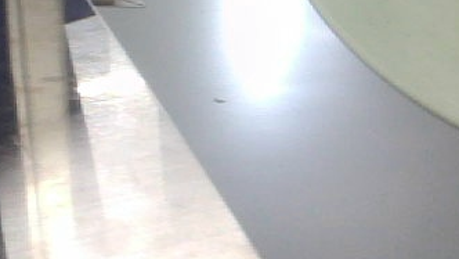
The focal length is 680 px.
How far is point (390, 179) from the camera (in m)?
1.687
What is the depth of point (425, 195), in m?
1.616
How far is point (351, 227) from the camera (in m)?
1.522
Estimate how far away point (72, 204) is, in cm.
32.8
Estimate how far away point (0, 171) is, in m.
0.357
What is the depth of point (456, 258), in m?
1.411
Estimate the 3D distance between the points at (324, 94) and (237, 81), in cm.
30.8
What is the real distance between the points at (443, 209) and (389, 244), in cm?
18.1
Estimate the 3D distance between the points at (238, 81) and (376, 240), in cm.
86.2
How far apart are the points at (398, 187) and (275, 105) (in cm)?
47.5
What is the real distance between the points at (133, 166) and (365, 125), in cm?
172.3
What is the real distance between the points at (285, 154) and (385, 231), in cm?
35.8
